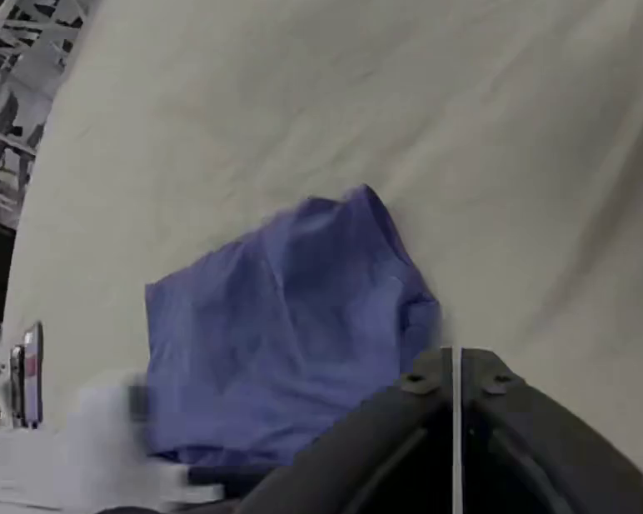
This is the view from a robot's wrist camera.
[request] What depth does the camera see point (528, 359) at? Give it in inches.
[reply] 10 in.
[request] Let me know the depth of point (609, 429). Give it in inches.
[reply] 8 in.
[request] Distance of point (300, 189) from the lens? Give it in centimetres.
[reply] 40 cm.
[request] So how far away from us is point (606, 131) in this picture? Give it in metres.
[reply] 0.24 m.
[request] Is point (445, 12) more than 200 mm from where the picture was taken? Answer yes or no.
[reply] Yes.
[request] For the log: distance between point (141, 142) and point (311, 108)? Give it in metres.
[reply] 0.33 m.
